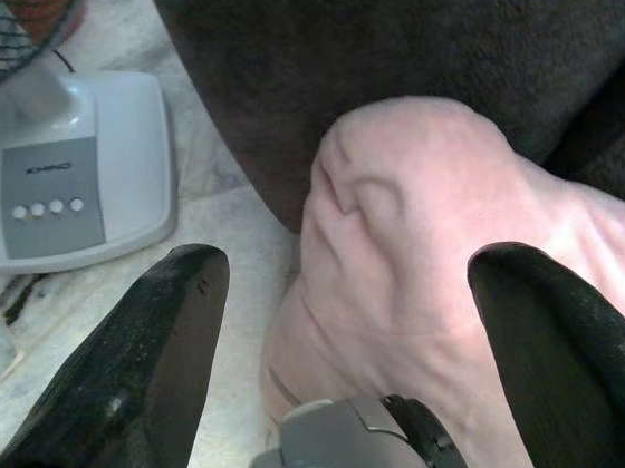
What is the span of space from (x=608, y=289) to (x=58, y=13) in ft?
1.071

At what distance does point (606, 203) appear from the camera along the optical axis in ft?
0.685

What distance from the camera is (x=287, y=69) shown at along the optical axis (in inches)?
8.18

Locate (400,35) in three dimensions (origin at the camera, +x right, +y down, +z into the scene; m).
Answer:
(0.035, -0.081, 0.181)

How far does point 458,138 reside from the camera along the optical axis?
193 millimetres

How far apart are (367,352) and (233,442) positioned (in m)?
0.274

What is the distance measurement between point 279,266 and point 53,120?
296 millimetres

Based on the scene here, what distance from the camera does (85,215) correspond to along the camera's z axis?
0.471 m

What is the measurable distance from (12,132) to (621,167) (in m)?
0.558

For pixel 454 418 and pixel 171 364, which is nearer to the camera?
pixel 171 364

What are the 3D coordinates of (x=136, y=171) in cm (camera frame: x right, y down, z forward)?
(-19.2, -6.9, 49.4)

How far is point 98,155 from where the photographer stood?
1.612 ft

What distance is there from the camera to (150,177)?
1.627 feet

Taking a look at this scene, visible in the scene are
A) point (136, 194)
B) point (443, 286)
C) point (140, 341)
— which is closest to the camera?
point (140, 341)

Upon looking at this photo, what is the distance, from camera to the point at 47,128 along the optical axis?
1.629ft

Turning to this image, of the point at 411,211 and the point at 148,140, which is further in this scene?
the point at 148,140

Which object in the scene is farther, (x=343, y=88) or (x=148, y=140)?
(x=148, y=140)

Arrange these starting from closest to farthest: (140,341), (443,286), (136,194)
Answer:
(140,341)
(443,286)
(136,194)

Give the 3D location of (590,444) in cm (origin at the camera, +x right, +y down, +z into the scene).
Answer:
(3.8, 2.9, 6.1)

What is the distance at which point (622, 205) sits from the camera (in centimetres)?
21.1

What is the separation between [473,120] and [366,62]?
0.177ft

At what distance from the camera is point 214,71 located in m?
0.222

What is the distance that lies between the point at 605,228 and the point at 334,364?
148 millimetres
